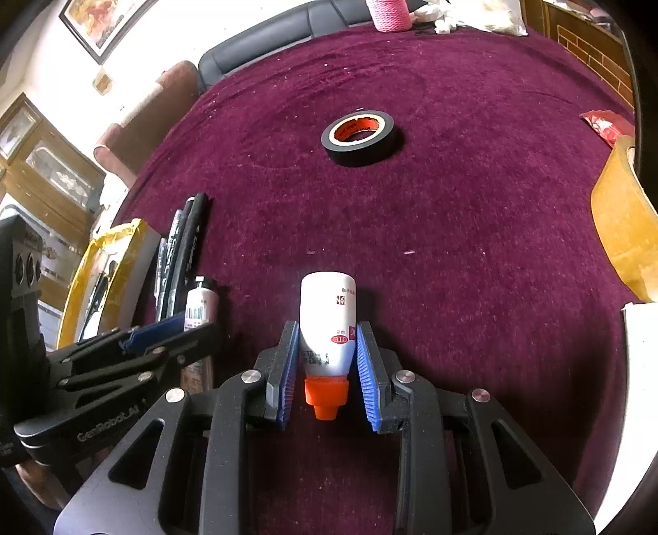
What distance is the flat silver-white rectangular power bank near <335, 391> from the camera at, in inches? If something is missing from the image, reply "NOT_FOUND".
NOT_FOUND
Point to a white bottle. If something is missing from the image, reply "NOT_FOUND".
<328, 312>
